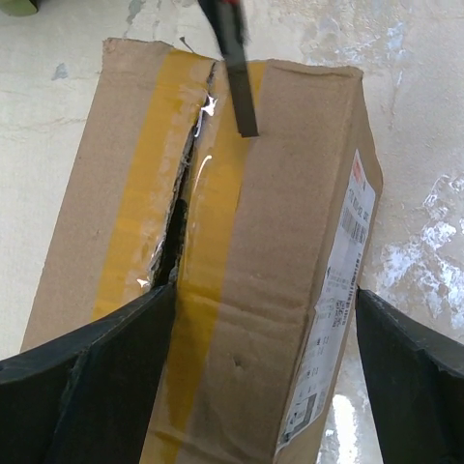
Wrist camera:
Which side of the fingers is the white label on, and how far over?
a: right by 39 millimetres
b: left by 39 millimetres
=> a: right by 39 millimetres
